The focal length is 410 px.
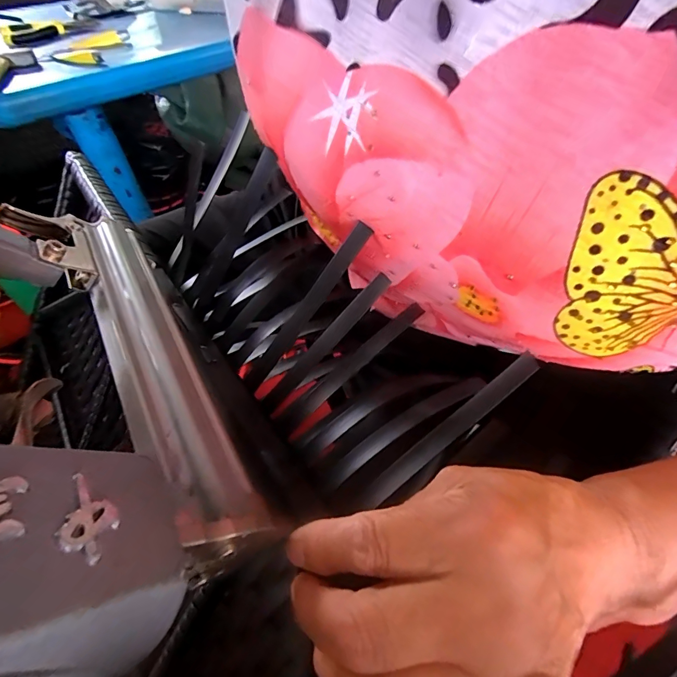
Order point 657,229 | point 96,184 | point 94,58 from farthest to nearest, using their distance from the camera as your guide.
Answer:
point 94,58, point 96,184, point 657,229

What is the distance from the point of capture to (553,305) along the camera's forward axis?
15.5 centimetres

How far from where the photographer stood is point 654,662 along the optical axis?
137 mm

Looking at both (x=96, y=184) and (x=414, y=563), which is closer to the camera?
(x=414, y=563)

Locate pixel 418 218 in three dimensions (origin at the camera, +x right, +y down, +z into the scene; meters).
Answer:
(0.033, -0.050, 0.169)

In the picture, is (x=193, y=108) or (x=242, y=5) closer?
(x=242, y=5)

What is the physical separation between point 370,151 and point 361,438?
0.13m

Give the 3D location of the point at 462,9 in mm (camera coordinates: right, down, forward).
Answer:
(38, -100, 124)

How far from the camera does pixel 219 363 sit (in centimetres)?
22.2

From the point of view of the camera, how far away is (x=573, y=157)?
0.430 ft

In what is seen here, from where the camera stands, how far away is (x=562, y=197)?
0.14 metres

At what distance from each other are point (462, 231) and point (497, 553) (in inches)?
4.46

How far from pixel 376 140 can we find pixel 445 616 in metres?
0.17

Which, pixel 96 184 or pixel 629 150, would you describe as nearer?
pixel 629 150

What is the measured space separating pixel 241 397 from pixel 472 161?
151mm

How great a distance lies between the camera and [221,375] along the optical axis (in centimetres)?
21.7

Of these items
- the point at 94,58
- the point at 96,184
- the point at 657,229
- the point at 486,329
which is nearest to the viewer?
the point at 657,229

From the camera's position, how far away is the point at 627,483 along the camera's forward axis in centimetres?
16.1

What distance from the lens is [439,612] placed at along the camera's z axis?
0.383 ft

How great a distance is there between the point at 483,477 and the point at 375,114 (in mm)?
143

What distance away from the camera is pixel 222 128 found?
3.910ft

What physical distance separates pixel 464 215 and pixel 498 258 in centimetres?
2.1

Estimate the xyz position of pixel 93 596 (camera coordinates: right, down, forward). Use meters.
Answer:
(-0.047, 0.050, 0.079)
